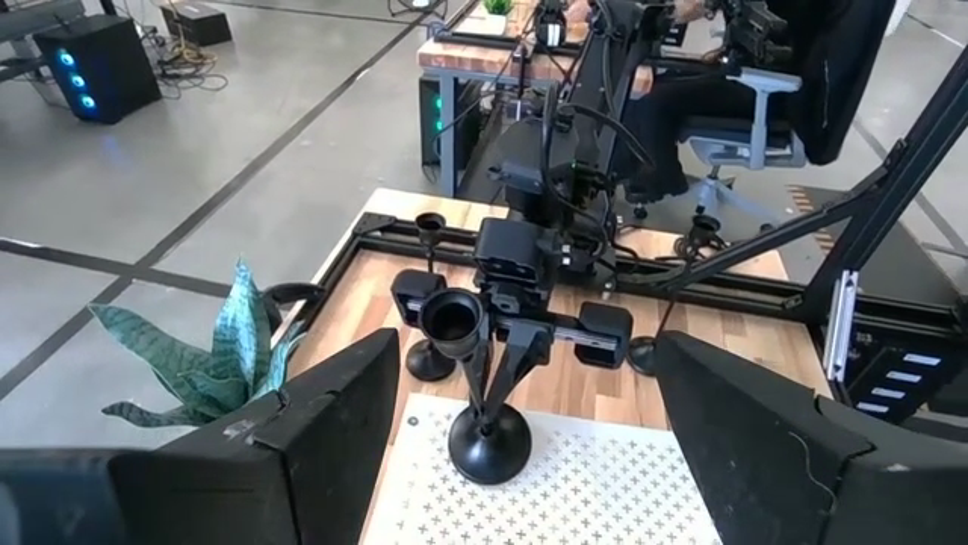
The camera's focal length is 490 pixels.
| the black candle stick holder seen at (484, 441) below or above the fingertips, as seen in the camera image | Below |
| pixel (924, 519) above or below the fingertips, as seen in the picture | Below |
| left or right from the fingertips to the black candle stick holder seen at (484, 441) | Left |
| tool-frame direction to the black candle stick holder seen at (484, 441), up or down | Down |
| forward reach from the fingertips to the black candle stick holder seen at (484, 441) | 23 centimeters |
